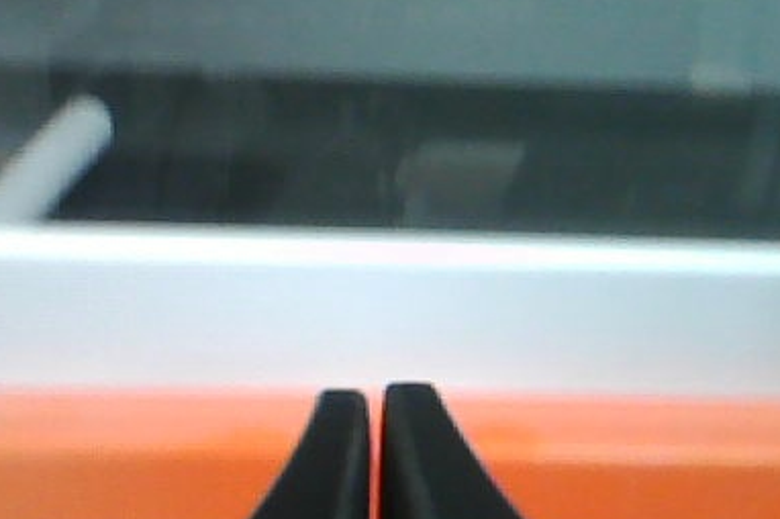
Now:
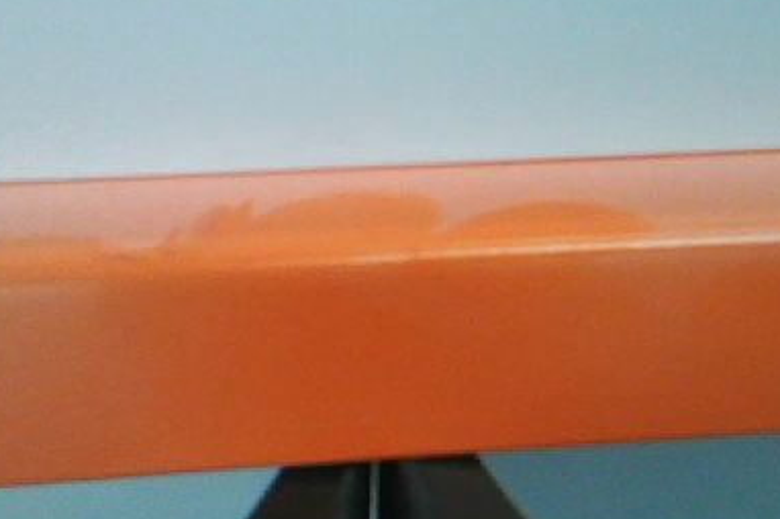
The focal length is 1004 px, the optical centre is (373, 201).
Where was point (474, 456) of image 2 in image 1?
on the gripper
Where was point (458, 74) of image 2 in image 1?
[471, 346]
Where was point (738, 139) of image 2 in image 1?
[619, 387]
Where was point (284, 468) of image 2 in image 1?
on the gripper
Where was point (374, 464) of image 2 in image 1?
on the gripper
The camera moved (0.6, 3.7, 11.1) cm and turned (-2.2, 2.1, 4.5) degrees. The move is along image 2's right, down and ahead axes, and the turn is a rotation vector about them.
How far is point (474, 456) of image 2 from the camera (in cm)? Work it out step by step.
Match in image 1: it moves with the camera, so can't triangulate
Estimated depth ≈ 9.9 cm
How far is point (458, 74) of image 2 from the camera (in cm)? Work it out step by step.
Match in image 1: (471, 346)
Lens distortion: small
Without the rotation = (471, 346) rotated by (2.2, -2.1, -4.5) degrees = (443, 300)
Shift in y = 300 − 74 = 226 px
Pixels from centre = 300 − 201 = 99 px
Depth = (focal length × move down − pixels from centre × move ahead) ÷ shift = (1004 × 3.7 − 99 × 11.1) ÷ 226 = (3714.8 − 1098.9) ÷ 226 = 2615.9 ÷ 226 = 11.6 cm
